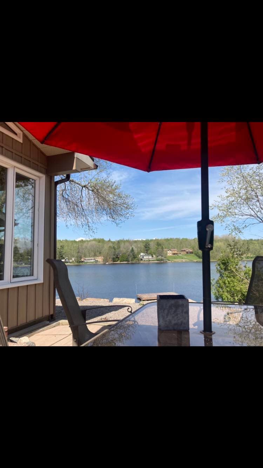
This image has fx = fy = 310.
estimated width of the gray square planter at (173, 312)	0.16m.
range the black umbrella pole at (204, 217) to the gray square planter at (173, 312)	0.49m.
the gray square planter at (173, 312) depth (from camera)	1.52m.
